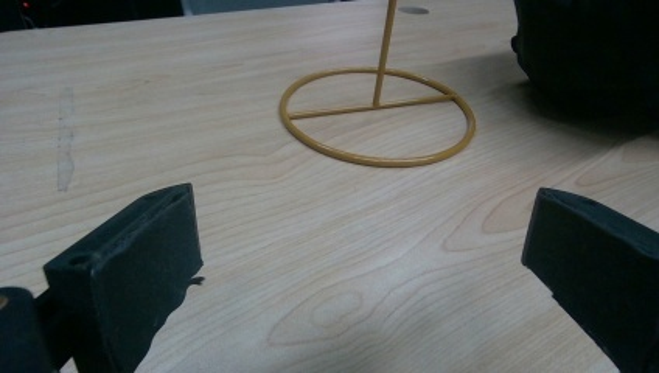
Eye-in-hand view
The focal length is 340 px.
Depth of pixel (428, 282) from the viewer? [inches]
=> Looks like 6 inches.
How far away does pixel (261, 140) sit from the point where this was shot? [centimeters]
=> Approximately 25 centimeters.
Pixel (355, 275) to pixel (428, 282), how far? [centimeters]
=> approx 3 centimeters
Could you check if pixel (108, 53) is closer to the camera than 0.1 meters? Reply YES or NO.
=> NO.
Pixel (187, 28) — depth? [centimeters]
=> Close to 44 centimeters.
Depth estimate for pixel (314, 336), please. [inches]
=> I'd estimate 5 inches.
